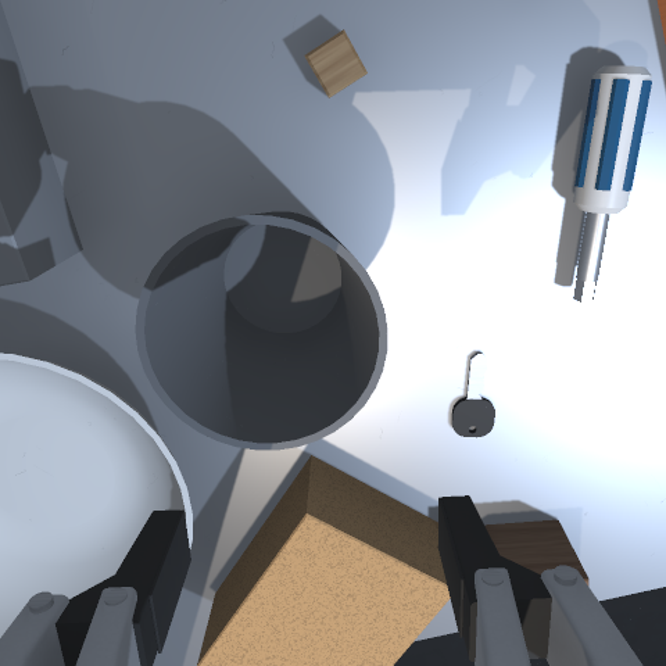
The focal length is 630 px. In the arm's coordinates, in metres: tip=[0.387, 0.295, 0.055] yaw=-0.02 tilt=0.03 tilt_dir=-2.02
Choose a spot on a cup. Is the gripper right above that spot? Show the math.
Cup: pixel (261, 332)
Where the gripper would land: (323, 369)
Offset right in the picture ≈ -0.030 m
Offset up in the picture ≈ 0.003 m
Picture right, in the arm's axes = (cos(yaw), sin(yaw)) = (cos(-0.02), sin(-0.02)) = (1.000, -0.020)
Picture up, in the arm's axes = (-sin(yaw), cos(yaw)) = (0.020, 1.000)
Move = offset right × picture right + offset up × picture up = -0.030 × (1.000, -0.020) + 0.003 × (0.020, 1.000) = (-0.030, 0.004) m
Goal = tip + move = (0.387, 0.295) + (-0.030, 0.004) = (0.357, 0.299) m
Distance to move = √((-0.030)² + 0.004²) = 0.030 m
Lined up (within 0.02 m)? 0.030 ≥ 0.02, so no
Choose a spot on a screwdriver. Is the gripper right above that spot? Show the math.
Screwdriver: pixel (608, 161)
Where the gripper would land: (323, 369)
Offset right in the picture ≈ 0.117 m
Offset up in the picture ≈ 0.076 m
Picture right, in the arm's axes = (cos(yaw), sin(yaw)) = (cos(-0.02), sin(-0.02)) = (1.000, -0.020)
Picture up, in the arm's axes = (-sin(yaw), cos(yaw)) = (0.020, 1.000)
Move = offset right × picture right + offset up × picture up = 0.117 × (1.000, -0.020) + 0.076 × (0.020, 1.000) = (0.119, 0.074) m
Goal = tip + move = (0.387, 0.295) + (0.119, 0.074) = (0.506, 0.369) m
Distance to move = √(0.119² + 0.074²) = 0.140 m
Lined up (within 0.02 m)? 0.140 ≥ 0.02, so no
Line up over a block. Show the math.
Block: pixel (336, 64)
Where the gripper would land: (323, 369)
Offset right in the picture ≈ 0.010 m
Offset up in the picture ≈ 0.116 m
Picture right, in the arm's axes = (cos(yaw), sin(yaw)) = (cos(-0.02), sin(-0.02)) = (1.000, -0.020)
Picture up, in the arm's axes = (-sin(yaw), cos(yaw)) = (0.020, 1.000)
Move = offset right × picture right + offset up × picture up = 0.010 × (1.000, -0.020) + 0.116 × (0.020, 1.000) = (0.012, 0.116) m
Goal = tip + move = (0.387, 0.295) + (0.012, 0.116) = (0.399, 0.411) m
Distance to move = √(0.012² + 0.116²) = 0.117 m
Already lined up (within 0.02 m)? 0.117 ≥ 0.02, so no
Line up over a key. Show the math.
Key: pixel (473, 404)
Where the gripper would land: (323, 369)
Offset right in the picture ≈ 0.071 m
Offset up in the picture ≈ -0.041 m
Picture right, in the arm's axes = (cos(yaw), sin(yaw)) = (cos(-0.02), sin(-0.02)) = (1.000, -0.020)
Picture up, in the arm's axes = (-sin(yaw), cos(yaw)) = (0.020, 1.000)
Move = offset right × picture right + offset up × picture up = 0.071 × (1.000, -0.020) + (-0.041) × (0.020, 1.000) = (0.070, -0.042) m
Goal = tip + move = (0.387, 0.295) + (0.070, -0.042) = (0.457, 0.253) m
Distance to move = √(0.070² + (-0.042)²) = 0.082 m
Already lined up (within 0.02 m)? 0.082 ≥ 0.02, so no
